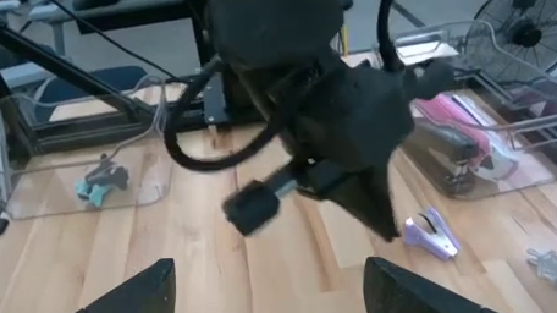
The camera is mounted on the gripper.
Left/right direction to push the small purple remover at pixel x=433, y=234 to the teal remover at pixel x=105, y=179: left.
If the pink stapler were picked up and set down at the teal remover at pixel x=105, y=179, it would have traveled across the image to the left.
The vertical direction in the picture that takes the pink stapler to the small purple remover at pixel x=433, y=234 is down.
